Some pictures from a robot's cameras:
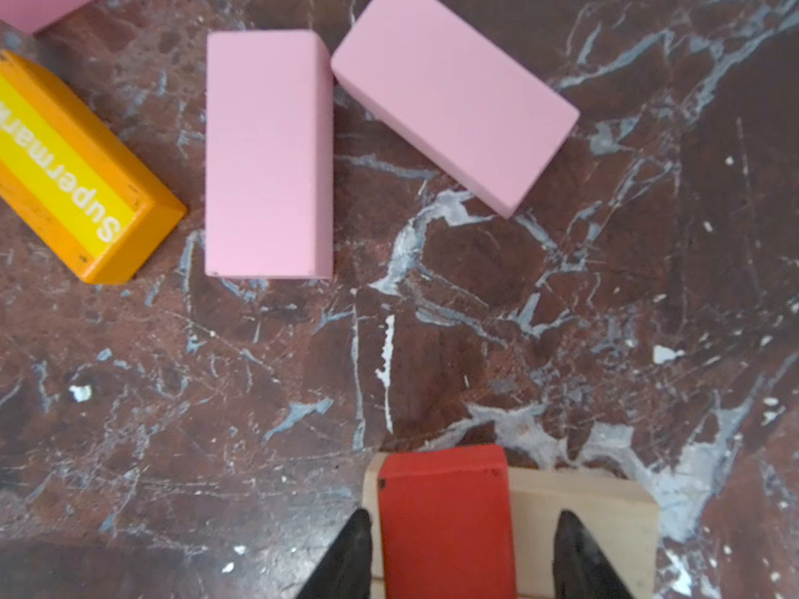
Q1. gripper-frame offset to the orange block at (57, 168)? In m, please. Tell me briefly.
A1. It's 0.105 meters left, 0.066 meters up and 0.052 meters forward.

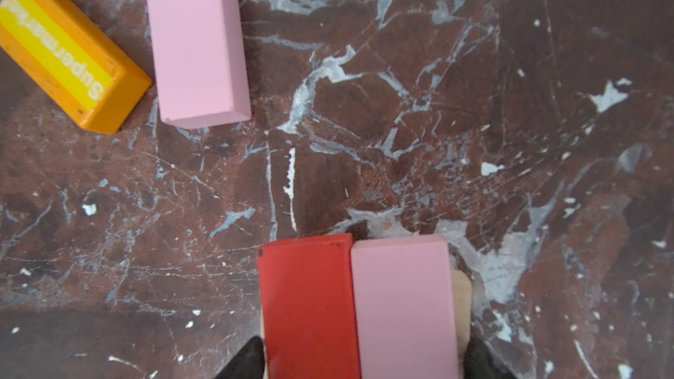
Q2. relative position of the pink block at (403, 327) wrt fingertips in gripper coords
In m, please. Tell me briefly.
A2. I'd say 0.014 meters right, 0.015 meters up and 0.004 meters back.

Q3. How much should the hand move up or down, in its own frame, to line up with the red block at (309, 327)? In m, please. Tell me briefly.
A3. Shift 0.013 meters up to line up.

